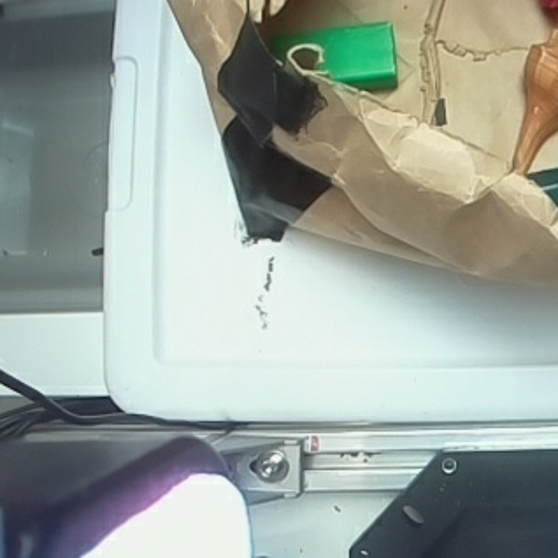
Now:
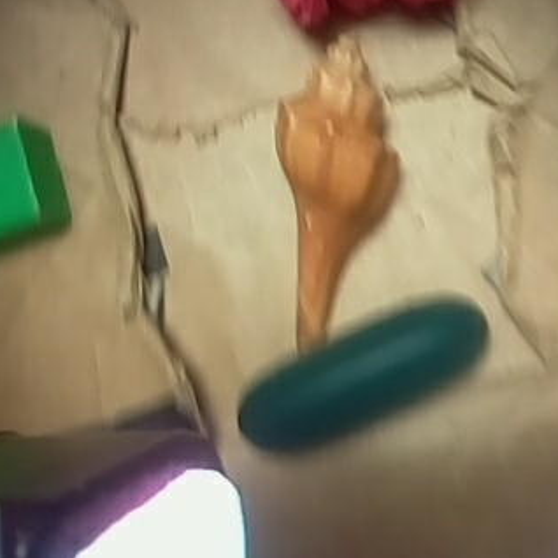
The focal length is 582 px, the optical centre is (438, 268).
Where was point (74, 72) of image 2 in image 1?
[413, 7]
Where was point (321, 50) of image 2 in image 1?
[553, 24]
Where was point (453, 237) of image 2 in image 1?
out of view
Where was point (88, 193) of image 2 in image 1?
[410, 74]
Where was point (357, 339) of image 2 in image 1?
[552, 173]
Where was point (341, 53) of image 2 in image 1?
out of view
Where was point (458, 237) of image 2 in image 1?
out of view
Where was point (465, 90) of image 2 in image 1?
out of view
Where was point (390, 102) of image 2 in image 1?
out of view
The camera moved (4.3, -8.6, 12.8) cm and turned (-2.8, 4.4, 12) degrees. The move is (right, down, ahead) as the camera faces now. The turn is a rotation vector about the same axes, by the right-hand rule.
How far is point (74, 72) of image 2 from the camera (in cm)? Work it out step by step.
In image 1: (413, 7)
Lens distortion: too large to triangulate
Depth by eye ≈ 16.7 cm
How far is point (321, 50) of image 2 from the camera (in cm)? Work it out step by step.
In image 1: (553, 24)
Lens distortion: small
Corrected for the turn = (553, 24) rotated by (2.8, -4.4, -12) degrees = (453, -22)
Shift in x = 453 − 321 = 132 px
Pixels from centre = 453 − 438 = 15 px
Depth = (focal length × move right − pixels from centre × move ahead) ÷ shift = (582 × 4.3 − 15 × 12.8) ÷ 132 = (2502.6 − 192) ÷ 132 = 2310.6 ÷ 132 = 17.5 cm
